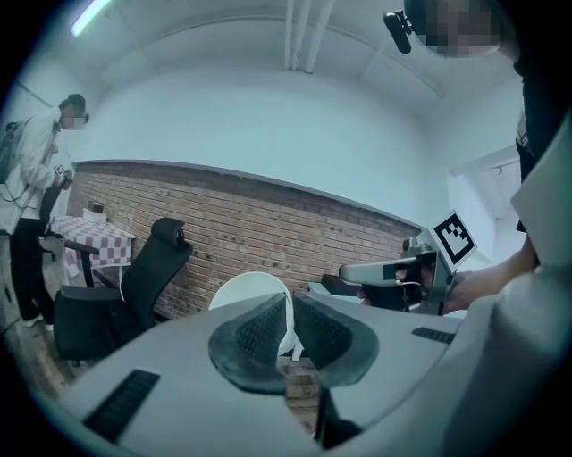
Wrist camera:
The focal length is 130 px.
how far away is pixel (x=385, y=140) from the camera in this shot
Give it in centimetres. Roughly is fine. About 101 centimetres
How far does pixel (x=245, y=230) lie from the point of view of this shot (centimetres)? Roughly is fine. About 97 centimetres
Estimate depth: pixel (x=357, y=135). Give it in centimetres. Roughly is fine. About 97 centimetres
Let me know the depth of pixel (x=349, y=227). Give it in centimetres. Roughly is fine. About 106 centimetres
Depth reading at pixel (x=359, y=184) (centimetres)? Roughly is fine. About 94 centimetres
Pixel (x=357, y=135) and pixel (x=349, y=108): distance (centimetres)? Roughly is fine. About 34 centimetres
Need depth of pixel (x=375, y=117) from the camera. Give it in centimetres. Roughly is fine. About 102 centimetres
